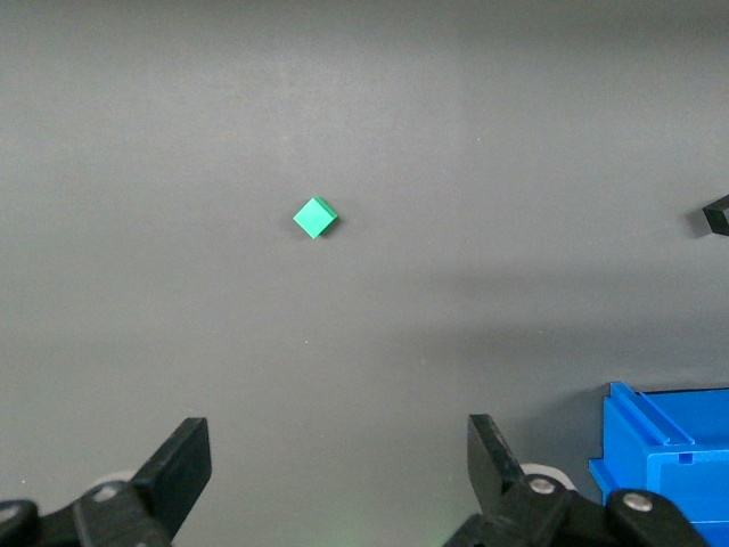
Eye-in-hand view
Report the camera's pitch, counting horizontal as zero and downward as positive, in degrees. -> 76
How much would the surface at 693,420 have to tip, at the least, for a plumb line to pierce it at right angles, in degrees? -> 87
